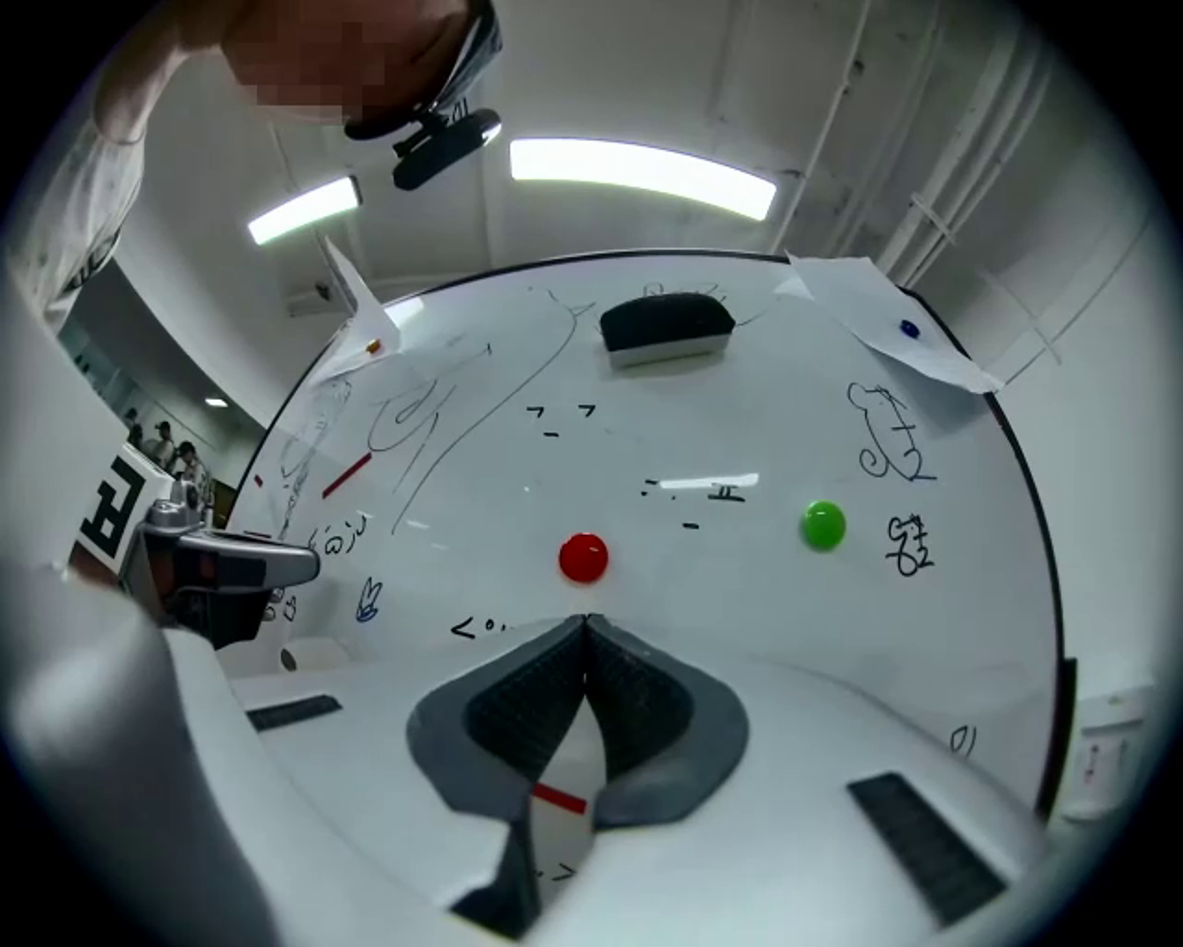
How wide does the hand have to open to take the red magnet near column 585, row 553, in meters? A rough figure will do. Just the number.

0.03

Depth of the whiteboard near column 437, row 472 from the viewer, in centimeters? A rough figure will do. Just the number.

22

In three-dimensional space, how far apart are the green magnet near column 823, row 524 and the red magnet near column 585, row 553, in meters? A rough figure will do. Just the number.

0.15

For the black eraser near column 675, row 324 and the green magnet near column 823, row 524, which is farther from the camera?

black eraser

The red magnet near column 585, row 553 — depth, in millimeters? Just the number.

169

